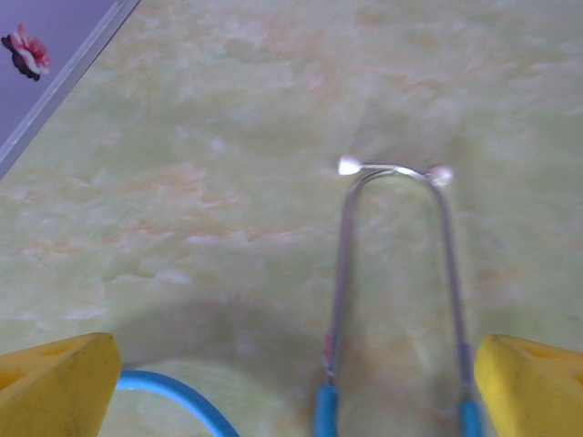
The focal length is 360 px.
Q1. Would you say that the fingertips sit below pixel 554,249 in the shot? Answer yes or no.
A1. Yes.

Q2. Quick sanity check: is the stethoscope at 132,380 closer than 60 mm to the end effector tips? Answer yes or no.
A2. No.

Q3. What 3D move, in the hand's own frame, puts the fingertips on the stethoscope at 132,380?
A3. 74 mm to the left, 70 mm down and 35 mm forward.

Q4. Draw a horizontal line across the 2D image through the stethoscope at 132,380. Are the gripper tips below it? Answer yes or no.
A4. No.

